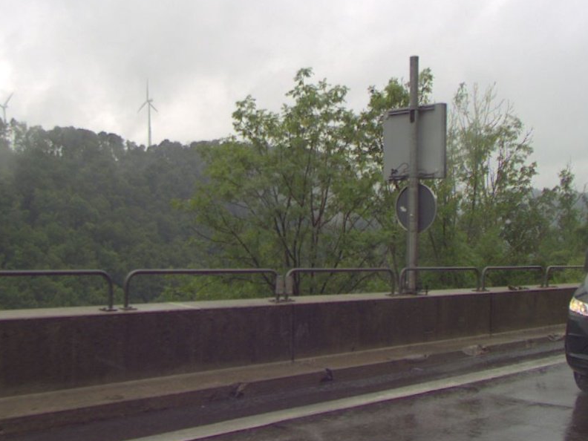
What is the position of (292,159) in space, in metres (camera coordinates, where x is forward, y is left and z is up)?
(18.36, 0.07, 1.44)

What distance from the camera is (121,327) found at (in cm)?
729

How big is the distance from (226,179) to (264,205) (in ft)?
7.12

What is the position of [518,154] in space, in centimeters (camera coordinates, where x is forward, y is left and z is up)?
(3654, -1060, 303)

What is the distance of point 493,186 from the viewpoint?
36692 mm

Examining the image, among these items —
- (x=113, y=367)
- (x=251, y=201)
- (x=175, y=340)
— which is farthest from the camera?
(x=251, y=201)

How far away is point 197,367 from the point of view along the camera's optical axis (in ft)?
26.4

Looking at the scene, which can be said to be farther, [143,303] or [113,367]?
[143,303]

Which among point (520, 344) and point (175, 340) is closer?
point (175, 340)

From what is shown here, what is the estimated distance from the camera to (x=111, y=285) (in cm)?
741

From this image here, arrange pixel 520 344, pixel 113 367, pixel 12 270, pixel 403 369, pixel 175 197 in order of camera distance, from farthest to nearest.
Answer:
1. pixel 175 197
2. pixel 520 344
3. pixel 403 369
4. pixel 113 367
5. pixel 12 270

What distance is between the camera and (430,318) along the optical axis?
1148 centimetres

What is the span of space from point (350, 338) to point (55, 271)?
443cm

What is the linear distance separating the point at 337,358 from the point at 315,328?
472 millimetres

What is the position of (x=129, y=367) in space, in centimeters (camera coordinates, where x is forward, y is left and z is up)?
(735, 169, -145)

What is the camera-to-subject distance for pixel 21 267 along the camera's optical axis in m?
6.70

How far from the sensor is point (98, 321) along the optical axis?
7068 millimetres

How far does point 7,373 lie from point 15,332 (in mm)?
353

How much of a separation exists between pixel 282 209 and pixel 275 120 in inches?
147

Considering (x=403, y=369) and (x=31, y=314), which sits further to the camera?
(x=403, y=369)

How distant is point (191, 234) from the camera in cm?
2040

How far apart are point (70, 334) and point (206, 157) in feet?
44.8

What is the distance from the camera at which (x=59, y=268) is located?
6.98m
